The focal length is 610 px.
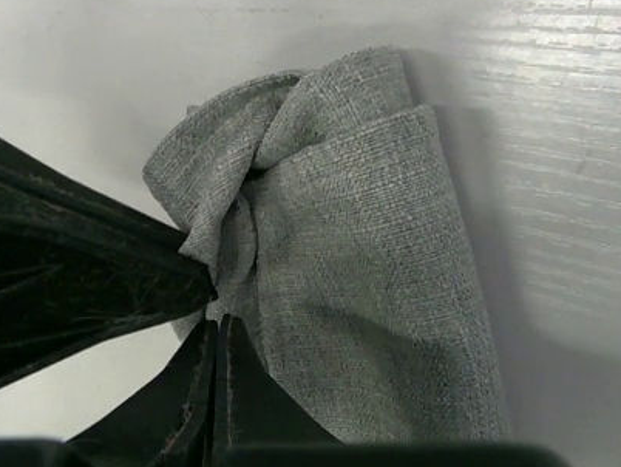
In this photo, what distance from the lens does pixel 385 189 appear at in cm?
13.1

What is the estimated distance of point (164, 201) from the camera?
0.151 m

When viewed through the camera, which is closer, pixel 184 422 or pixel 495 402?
pixel 184 422

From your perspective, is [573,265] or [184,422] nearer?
[184,422]

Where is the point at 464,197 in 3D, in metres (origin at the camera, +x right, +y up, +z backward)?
(0.034, 0.008, -0.140)

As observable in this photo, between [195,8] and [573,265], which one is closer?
[573,265]

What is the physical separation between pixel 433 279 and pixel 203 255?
0.054 m

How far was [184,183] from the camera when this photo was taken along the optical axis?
5.85 inches

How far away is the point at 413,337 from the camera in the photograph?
134mm

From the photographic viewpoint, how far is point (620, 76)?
117 mm

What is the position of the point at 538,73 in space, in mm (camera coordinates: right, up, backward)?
(44, 31, -126)

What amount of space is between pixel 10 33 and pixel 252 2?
0.152m

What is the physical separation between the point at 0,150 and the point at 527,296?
117 mm

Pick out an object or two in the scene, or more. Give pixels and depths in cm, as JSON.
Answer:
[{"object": "napkin", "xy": [363, 249], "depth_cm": 13.6}]

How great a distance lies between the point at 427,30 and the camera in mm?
139

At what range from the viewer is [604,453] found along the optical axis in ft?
0.423

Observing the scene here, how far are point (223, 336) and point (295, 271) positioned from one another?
3.1 centimetres

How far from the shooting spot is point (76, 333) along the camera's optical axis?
0.140 meters
